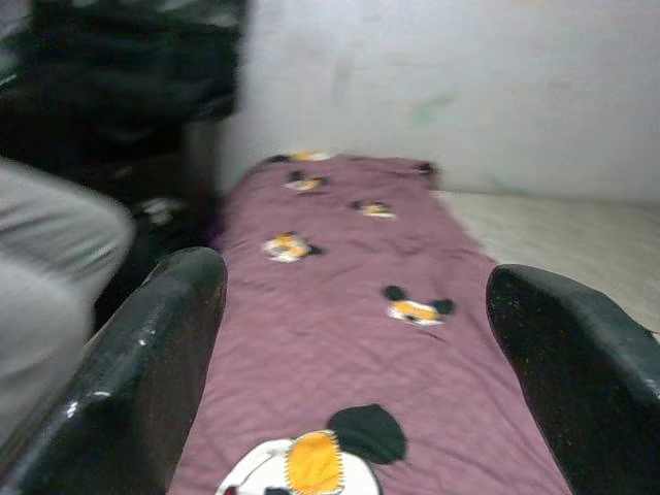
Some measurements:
Prompt: What's the range from the camera to the point at [543, 372]? Tell me briefly.
Response: About 0.079 meters from the camera.

Prompt: How much distance separates the camera from the point at [343, 440]? Tell me briefly.
Response: 0.517 meters or so.

Prompt: Kindly provide the distance between the point at [57, 67] and the point at [343, 440]. Tell me briefly.
Response: Roughly 1.002 meters in a straight line.

